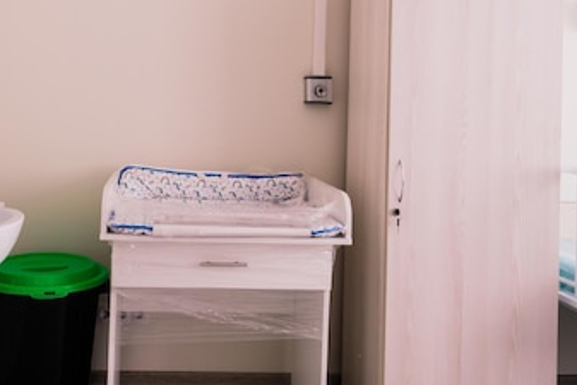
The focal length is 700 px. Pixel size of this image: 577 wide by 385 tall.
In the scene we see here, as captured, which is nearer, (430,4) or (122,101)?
(430,4)

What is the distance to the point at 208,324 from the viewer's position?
247cm

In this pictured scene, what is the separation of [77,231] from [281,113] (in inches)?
36.1

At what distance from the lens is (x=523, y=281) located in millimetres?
2281

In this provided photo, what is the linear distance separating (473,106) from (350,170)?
1.93 ft

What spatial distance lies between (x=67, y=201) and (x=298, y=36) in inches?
43.5

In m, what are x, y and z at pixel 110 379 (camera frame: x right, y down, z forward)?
(-0.56, 0.58, 2.16)

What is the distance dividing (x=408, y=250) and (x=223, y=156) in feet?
2.83

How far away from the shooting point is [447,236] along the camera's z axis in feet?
7.38

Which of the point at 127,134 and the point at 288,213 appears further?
the point at 127,134

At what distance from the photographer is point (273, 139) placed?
2.75 metres

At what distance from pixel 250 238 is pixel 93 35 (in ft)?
3.64

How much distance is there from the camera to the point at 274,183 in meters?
2.62

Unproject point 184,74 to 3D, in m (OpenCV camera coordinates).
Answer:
(-0.41, -0.46, 2.69)

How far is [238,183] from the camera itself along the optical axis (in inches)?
102

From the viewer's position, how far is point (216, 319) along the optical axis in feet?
7.48

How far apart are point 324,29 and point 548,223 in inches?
42.7

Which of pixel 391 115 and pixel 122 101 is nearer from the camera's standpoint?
pixel 391 115

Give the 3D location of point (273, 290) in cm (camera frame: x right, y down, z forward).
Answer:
(-5, 31, 226)

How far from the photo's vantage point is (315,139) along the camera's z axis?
2758mm

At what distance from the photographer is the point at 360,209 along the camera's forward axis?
2.50 meters
